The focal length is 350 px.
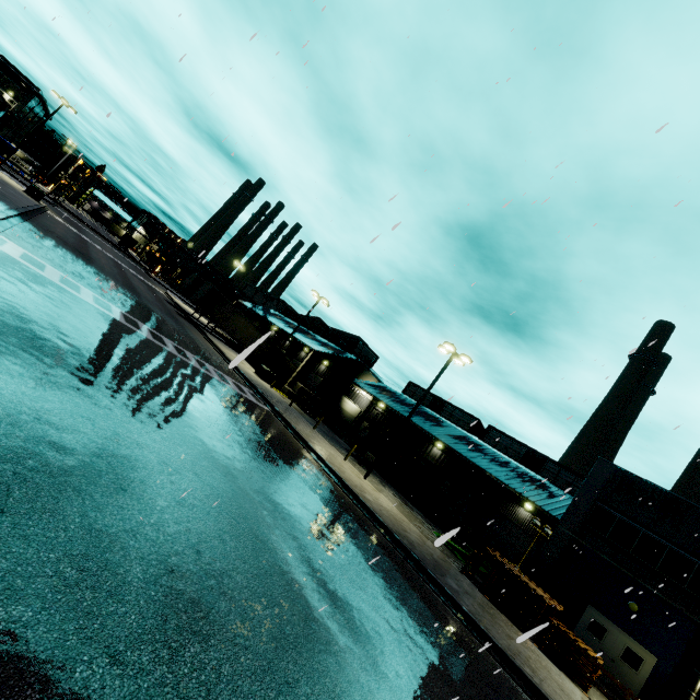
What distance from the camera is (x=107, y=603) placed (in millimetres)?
3684

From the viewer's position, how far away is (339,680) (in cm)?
502

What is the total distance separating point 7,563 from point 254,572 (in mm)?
3504

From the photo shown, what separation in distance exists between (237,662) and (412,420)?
29558 millimetres

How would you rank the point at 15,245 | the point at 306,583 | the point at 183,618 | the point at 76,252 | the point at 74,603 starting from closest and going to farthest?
the point at 74,603, the point at 183,618, the point at 306,583, the point at 15,245, the point at 76,252

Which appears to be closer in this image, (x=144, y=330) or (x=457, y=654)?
(x=457, y=654)

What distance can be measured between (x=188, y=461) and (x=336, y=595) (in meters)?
4.27

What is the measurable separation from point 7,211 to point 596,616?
124 ft

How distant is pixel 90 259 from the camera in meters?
26.6

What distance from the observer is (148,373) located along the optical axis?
11.6 m

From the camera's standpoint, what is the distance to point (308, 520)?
981cm

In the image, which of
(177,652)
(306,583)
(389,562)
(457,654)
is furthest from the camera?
(389,562)

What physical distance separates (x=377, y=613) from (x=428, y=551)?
896 centimetres

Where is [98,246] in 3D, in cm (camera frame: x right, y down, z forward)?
(-3064, -1262, 4272)

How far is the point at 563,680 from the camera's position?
1209cm

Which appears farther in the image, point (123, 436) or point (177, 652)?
point (123, 436)

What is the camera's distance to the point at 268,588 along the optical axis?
5.78m

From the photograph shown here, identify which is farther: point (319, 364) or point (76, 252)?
point (319, 364)

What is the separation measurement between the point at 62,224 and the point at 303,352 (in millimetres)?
29138

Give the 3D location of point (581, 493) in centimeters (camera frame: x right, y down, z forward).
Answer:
(1417, 881, 2144)

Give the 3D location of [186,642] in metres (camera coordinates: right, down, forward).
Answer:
(-1.82, 3.26, 3.90)

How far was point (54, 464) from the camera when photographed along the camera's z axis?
16.2ft

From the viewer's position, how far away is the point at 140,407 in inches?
344
